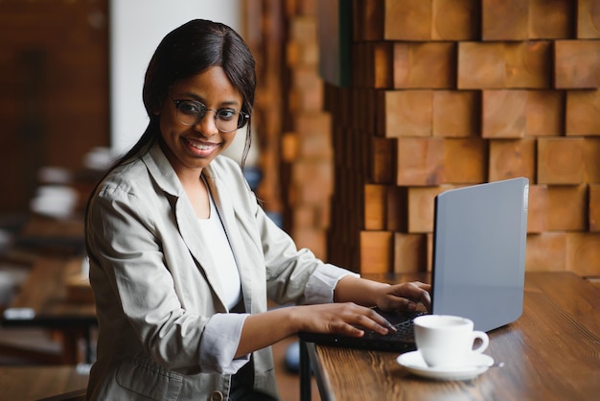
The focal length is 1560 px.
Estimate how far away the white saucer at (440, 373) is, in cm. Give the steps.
Edges: (396, 359), (495, 364)
Actual size: about 15.9 cm
Size in pixels = sqrt((495 - 396)^2 + (364 - 359)^2) = 99 px
Distance = focal length * actual size / size in pixels = 1560 * 15.9 / 99 = 250.5 cm
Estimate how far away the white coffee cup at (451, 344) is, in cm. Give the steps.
Edges: (414, 339), (489, 339)
Actual size: about 11.8 cm
Size in pixels = 489 - 414 = 75 px
Distance = focal length * actual size / size in pixels = 1560 * 11.8 / 75 = 245.4 cm
